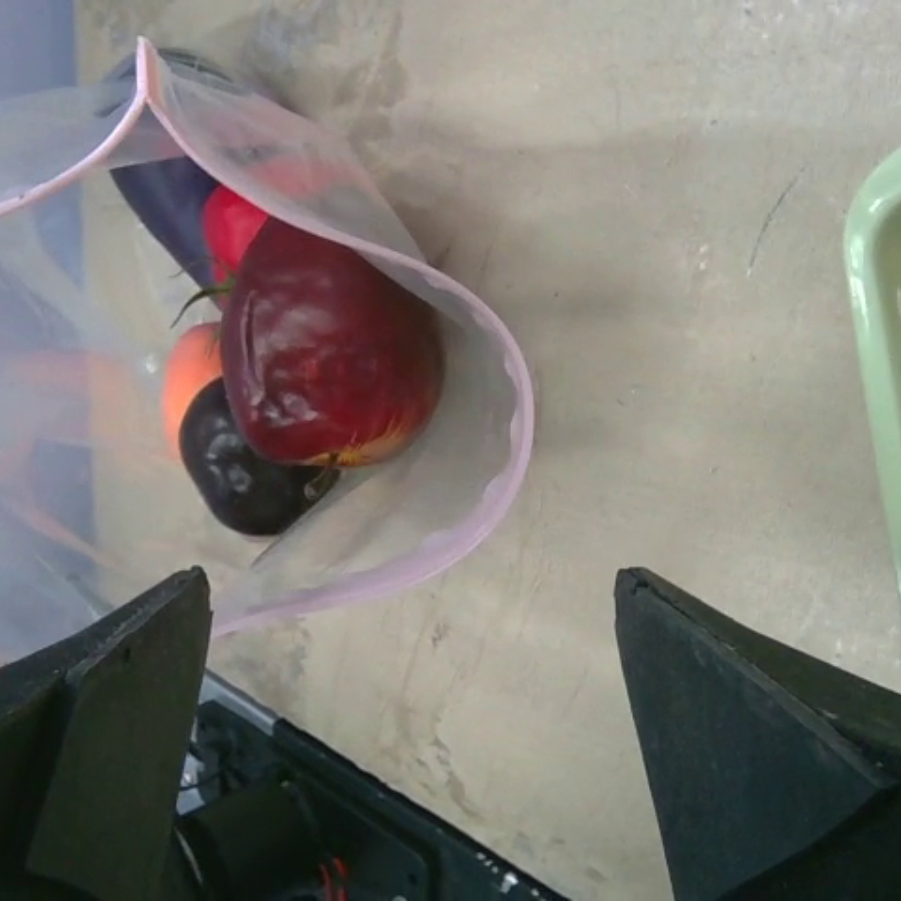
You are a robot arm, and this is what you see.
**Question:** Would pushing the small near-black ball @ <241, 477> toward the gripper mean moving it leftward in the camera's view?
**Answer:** no

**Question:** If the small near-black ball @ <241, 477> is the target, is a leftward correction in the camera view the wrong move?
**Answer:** no

